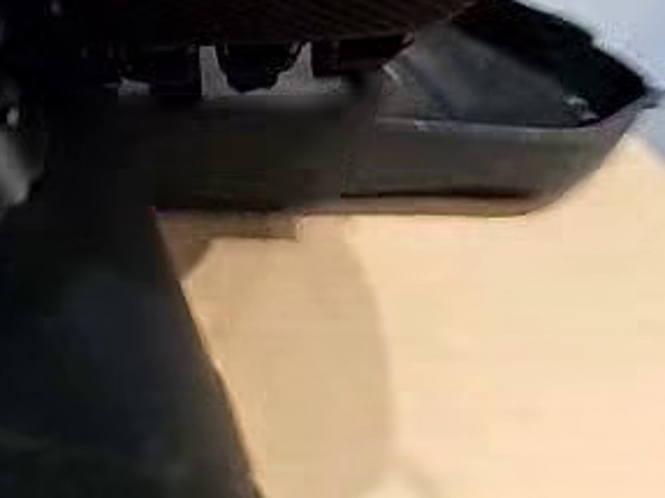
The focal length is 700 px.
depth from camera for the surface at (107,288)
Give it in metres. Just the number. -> 0.062
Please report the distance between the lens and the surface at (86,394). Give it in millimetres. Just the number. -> 63
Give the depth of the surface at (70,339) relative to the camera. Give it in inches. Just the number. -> 2.4
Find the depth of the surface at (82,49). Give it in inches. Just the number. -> 2.3
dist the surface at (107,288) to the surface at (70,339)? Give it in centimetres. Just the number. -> 0.6
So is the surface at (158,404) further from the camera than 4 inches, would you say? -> no
